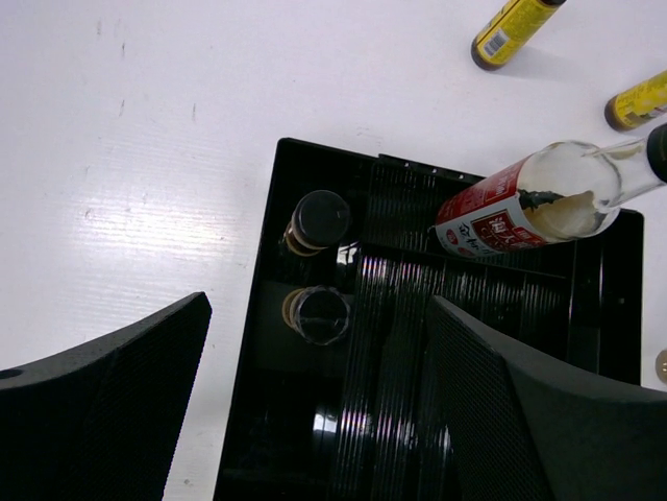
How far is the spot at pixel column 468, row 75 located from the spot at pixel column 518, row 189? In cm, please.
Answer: 23.7
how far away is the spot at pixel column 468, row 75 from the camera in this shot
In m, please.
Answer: 0.441
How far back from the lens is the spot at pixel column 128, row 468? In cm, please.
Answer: 9.3
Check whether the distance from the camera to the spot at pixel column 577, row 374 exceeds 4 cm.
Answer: yes
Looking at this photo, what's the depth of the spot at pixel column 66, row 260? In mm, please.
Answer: 351
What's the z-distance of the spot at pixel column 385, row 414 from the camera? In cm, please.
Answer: 37.8
